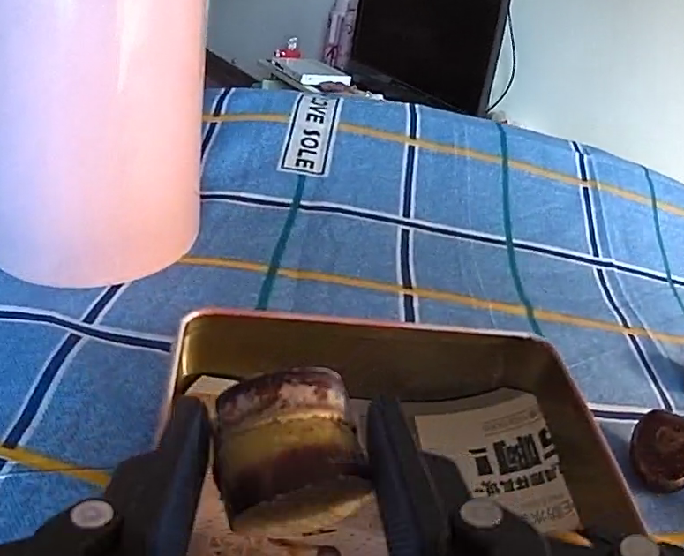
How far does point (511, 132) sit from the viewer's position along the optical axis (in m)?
0.434

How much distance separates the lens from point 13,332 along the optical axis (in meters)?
0.216

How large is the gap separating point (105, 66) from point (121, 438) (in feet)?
0.525

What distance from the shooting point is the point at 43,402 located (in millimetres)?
187

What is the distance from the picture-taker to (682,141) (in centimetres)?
120.8

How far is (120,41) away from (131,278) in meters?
0.125

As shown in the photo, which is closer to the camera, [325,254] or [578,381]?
[578,381]

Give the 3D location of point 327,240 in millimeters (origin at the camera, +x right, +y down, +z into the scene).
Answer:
(-9, -24, 342)

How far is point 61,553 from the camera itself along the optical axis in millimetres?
64

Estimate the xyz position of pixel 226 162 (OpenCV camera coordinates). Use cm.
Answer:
(-8.3, -8.4, 38.1)

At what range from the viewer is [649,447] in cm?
21.2

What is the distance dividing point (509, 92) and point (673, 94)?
60.7 centimetres

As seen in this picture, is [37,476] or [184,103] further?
[184,103]

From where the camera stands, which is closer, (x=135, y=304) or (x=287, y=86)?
(x=135, y=304)

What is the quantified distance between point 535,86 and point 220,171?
1.519 metres

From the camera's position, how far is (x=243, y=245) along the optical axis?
1.048 ft

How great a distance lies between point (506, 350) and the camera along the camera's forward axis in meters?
0.216
